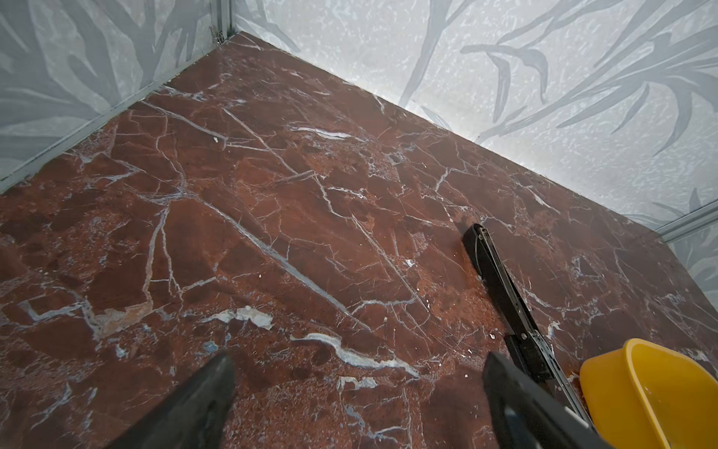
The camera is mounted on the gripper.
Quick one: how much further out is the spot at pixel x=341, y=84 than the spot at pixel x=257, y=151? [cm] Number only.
17.8
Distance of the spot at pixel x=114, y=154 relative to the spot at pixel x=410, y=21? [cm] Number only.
49.9
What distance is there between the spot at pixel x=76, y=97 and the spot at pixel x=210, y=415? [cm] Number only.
40.7
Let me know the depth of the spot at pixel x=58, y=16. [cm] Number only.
25.8
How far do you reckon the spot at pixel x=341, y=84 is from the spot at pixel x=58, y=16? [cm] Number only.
37.5
